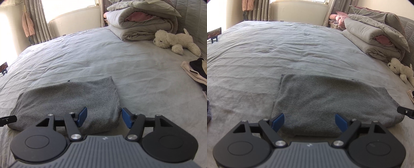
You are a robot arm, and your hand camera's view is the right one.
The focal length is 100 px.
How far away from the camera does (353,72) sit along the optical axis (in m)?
0.37

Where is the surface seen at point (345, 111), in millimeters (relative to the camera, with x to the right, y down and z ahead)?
(73, 58, 196)

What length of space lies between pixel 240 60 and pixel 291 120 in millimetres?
309

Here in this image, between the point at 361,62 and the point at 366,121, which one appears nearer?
the point at 366,121

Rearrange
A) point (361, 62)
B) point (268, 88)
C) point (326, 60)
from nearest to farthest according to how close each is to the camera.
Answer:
1. point (268, 88)
2. point (326, 60)
3. point (361, 62)

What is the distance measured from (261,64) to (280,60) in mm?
67

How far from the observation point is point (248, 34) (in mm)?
582

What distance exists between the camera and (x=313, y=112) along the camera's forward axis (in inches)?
7.15

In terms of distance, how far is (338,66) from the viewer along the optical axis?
0.38 m

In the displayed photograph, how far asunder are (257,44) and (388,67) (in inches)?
34.35

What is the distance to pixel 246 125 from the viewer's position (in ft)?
0.25

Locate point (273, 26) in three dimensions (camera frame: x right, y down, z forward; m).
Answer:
(-0.356, -0.569, 0.809)

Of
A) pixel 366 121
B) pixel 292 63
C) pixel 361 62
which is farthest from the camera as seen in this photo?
pixel 361 62

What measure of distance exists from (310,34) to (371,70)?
20.42 inches

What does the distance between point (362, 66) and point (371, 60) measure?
0.675 ft

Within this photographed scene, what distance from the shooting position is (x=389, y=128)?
191 millimetres

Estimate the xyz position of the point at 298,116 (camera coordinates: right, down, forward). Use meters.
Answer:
(-0.022, 0.058, 0.173)

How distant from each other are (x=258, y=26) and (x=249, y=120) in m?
1.10

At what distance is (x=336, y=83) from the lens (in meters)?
0.26

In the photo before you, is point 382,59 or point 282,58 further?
point 382,59

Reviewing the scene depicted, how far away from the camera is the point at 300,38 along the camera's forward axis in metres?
0.57

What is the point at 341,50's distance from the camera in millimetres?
547

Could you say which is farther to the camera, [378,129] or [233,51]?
[233,51]
